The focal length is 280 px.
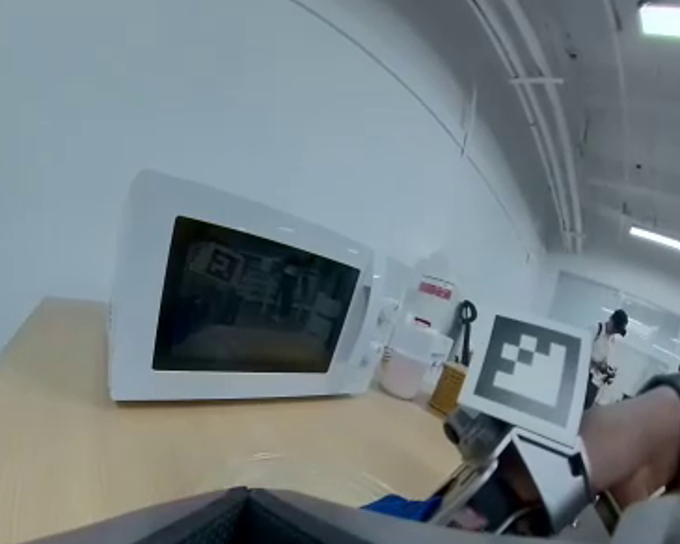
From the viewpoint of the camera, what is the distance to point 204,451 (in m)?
0.21

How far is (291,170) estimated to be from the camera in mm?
1190

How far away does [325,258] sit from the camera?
1.237ft

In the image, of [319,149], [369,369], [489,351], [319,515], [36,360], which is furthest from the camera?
[319,149]

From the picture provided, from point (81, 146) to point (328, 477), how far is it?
1056mm

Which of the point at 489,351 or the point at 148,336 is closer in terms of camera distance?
the point at 489,351

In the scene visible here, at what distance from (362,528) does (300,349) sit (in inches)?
12.97

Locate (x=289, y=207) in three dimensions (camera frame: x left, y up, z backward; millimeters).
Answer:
(201, 274, -1204)

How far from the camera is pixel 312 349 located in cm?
39.6

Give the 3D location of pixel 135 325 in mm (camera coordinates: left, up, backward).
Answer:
(197, -44, -223)

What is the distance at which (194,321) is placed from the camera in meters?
0.27

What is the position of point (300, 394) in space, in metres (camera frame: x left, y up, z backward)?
(0.052, -0.180, -0.392)

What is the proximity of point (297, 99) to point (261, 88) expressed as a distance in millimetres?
170

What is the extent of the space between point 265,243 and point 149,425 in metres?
0.24

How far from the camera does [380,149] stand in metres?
1.57

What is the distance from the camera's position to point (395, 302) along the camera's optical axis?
0.48m

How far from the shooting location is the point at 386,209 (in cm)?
164.9

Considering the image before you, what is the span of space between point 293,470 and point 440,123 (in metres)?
2.27

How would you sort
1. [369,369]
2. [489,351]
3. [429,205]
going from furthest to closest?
1. [429,205]
2. [369,369]
3. [489,351]

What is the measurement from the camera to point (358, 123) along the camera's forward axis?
144.6 centimetres

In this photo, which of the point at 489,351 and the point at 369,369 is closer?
the point at 489,351

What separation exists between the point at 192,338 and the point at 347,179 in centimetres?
127.4
